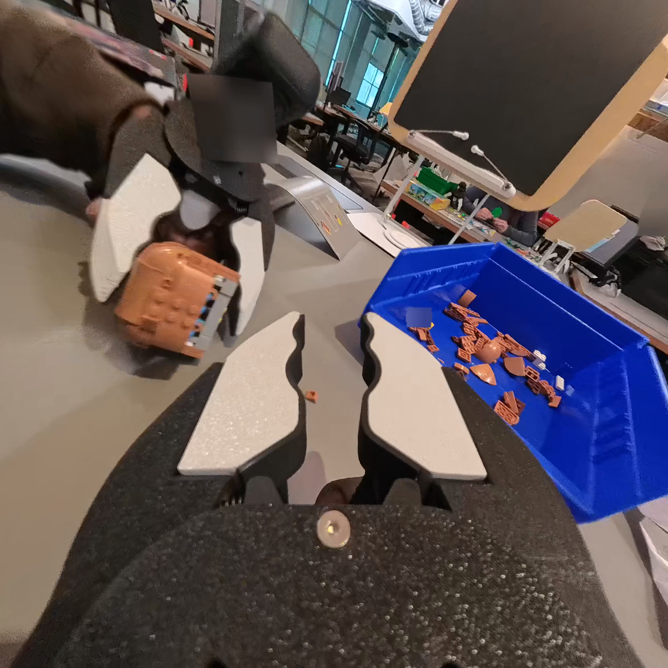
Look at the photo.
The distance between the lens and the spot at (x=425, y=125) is 50.1 cm.
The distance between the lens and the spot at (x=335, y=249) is 40.2 cm.
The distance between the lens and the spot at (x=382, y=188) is 434.6 cm.
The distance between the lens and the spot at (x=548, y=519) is 5.6 cm.
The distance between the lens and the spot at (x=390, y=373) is 9.1 cm.
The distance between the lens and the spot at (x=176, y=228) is 21.9 cm.
